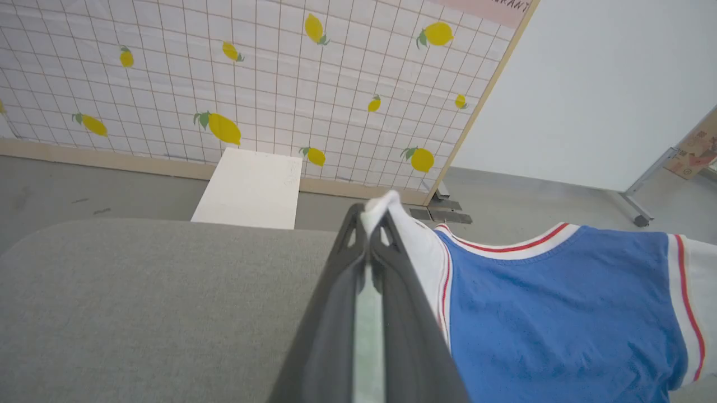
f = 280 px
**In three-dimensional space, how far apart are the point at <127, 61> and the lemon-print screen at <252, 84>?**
27.7 cm

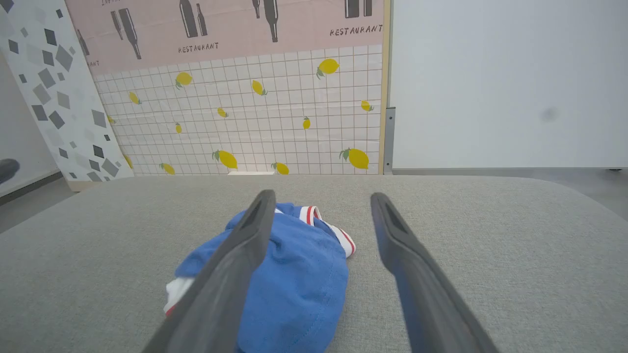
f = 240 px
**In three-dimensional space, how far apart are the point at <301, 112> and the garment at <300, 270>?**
81.7 cm

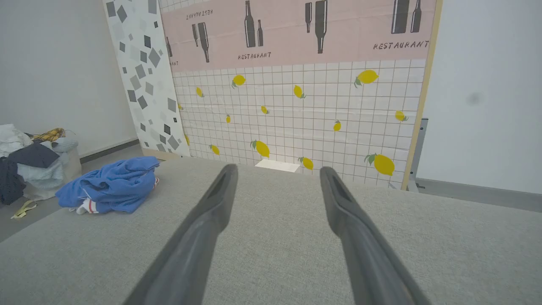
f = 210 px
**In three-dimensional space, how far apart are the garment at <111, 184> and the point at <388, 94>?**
88.0 cm

